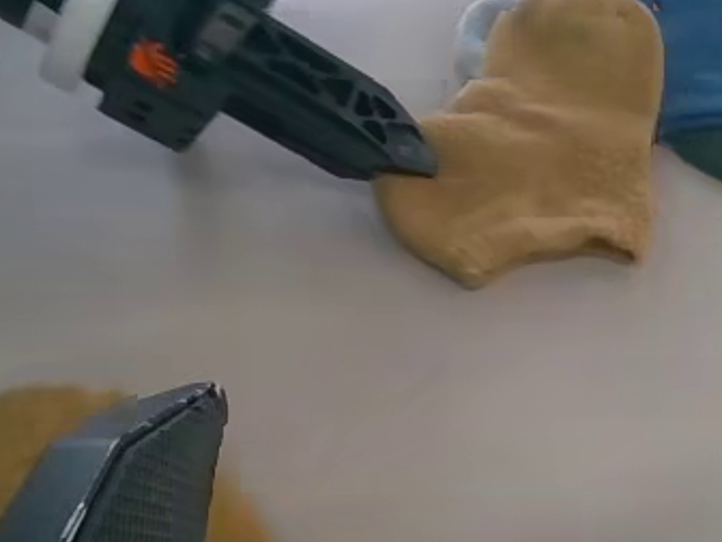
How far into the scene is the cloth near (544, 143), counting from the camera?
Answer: ~29.0 cm
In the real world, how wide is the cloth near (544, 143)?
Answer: ~8.0 cm
